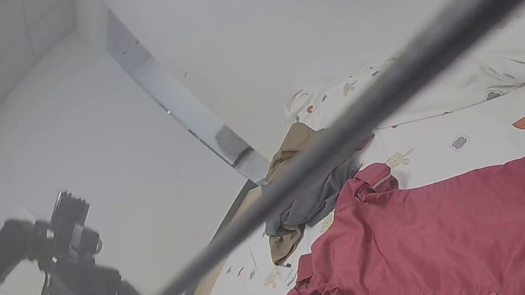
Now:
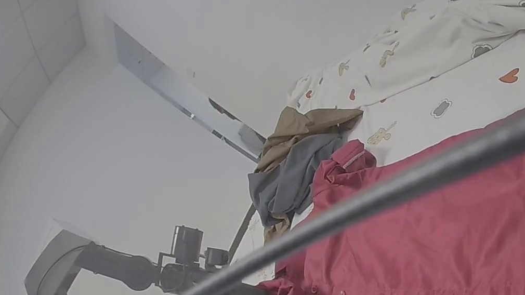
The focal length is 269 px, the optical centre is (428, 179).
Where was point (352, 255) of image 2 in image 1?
[386, 264]
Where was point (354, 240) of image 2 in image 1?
[388, 252]
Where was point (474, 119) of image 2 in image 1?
[493, 156]
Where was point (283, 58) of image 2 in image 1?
[283, 70]
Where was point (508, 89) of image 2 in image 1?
[520, 134]
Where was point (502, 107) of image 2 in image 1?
[516, 148]
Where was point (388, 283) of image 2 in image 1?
[429, 286]
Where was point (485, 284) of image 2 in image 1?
[516, 282]
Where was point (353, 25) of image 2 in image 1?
[359, 48]
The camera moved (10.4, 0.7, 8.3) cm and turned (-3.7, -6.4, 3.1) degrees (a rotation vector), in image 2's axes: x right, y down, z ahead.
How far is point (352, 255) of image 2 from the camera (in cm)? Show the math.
Same point in image 1: (386, 264)
Lens distortion: small
With the camera's turn undone = (386, 264) rotated by (3.7, 6.4, -3.1) degrees = (421, 246)
Shift in x = 421 - 352 = 69 px
Pixels from centre = 421 - 428 = -7 px
Depth = (focal length * move right - pixels from centre * move ahead) / shift = (269 * 10.4 - (-7) * 8.3) / 69 = (2797.6 - (-58.1)) / 69 = 2855.7 / 69 = 41.4 cm
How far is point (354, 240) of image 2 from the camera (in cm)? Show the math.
Same point in image 1: (388, 252)
Lens distortion: small
With the camera's turn undone = (388, 252) rotated by (3.7, 6.4, -3.1) degrees = (422, 234)
Shift in x = 422 - 354 = 68 px
Pixels from centre = 422 - 428 = -6 px
Depth = (focal length * move right - pixels from centre * move ahead) / shift = (269 * 10.4 - (-6) * 8.3) / 68 = (2797.6 - (-49.8)) / 68 = 2847.4 / 68 = 41.9 cm
